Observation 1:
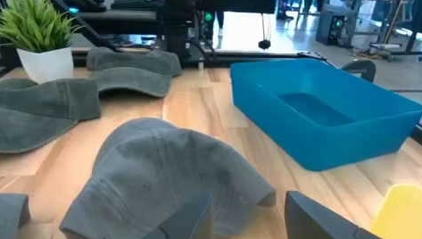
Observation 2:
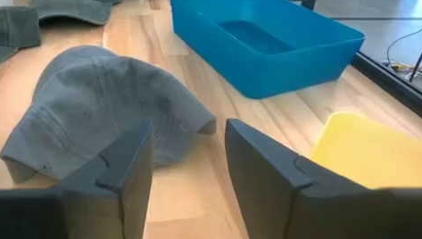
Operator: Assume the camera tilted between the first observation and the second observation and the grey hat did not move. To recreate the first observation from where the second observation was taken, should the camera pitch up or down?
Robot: Up.
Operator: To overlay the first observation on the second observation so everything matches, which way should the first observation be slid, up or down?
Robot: Up.
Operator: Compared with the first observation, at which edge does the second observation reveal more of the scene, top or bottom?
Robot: Bottom.
